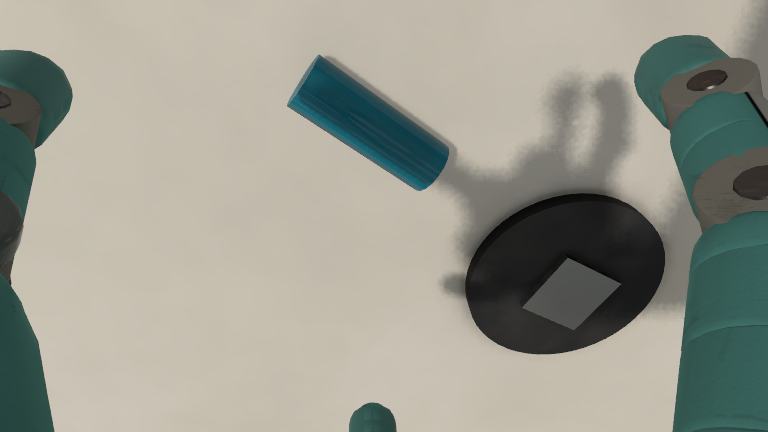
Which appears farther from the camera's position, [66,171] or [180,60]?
[66,171]

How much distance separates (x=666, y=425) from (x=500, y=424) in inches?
7.34

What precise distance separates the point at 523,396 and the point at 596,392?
7.5cm

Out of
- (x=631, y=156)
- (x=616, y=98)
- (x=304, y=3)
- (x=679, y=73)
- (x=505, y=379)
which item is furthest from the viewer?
(x=505, y=379)

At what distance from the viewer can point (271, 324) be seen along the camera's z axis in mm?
407

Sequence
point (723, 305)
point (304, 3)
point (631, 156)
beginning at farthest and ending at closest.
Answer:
1. point (631, 156)
2. point (304, 3)
3. point (723, 305)

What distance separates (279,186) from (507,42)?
0.180 meters

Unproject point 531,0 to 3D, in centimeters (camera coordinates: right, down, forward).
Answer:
(8.8, -12.9, 28.2)

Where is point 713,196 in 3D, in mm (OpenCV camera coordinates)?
(60, -4, 86)

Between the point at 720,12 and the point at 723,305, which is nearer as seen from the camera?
the point at 723,305

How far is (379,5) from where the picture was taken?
0.279m

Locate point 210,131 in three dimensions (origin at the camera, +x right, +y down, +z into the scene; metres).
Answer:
(-0.115, -0.056, 0.314)

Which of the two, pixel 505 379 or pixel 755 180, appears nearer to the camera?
pixel 755 180

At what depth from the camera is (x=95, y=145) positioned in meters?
0.315

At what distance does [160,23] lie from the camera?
27.8cm

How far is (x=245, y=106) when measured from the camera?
12.06 inches

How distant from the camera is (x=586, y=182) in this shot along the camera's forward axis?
0.350m

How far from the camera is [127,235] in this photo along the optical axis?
0.352 m

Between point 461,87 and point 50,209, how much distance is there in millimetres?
301

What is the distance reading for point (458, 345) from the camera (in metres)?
0.433

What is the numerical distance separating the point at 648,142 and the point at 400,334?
0.819ft

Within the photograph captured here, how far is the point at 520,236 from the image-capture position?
35.6 centimetres

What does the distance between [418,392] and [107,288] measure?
0.961 feet
